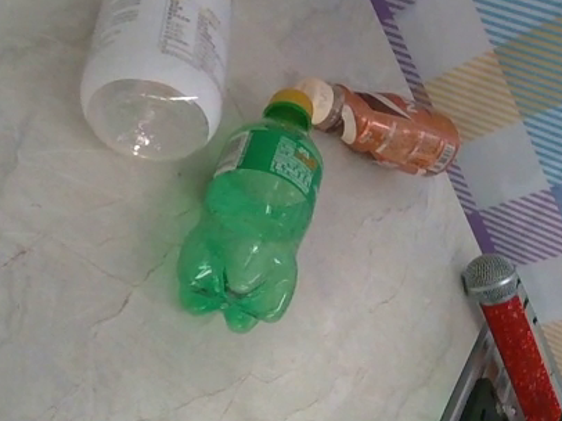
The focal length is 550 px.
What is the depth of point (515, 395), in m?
0.578
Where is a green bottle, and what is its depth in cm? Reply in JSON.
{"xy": [252, 225], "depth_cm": 26.8}
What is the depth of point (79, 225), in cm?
25.8
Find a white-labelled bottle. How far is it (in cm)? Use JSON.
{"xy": [157, 39], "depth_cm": 23.5}
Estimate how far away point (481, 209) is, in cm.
69.2
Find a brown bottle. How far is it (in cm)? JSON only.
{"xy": [396, 128], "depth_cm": 42.9}
